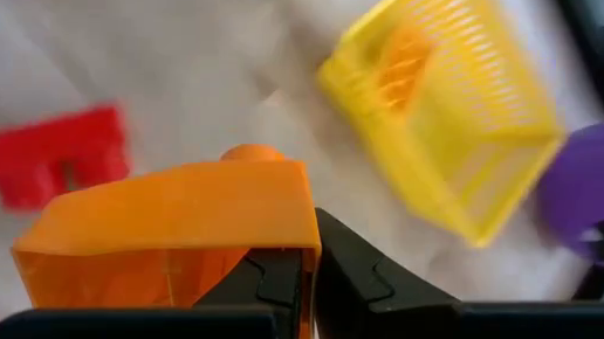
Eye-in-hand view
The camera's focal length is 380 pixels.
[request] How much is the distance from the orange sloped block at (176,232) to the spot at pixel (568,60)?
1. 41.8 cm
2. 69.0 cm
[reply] 1
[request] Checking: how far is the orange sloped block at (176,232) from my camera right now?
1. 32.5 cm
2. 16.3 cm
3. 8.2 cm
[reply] 3
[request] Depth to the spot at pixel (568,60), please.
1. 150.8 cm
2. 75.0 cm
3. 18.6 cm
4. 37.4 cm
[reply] 4
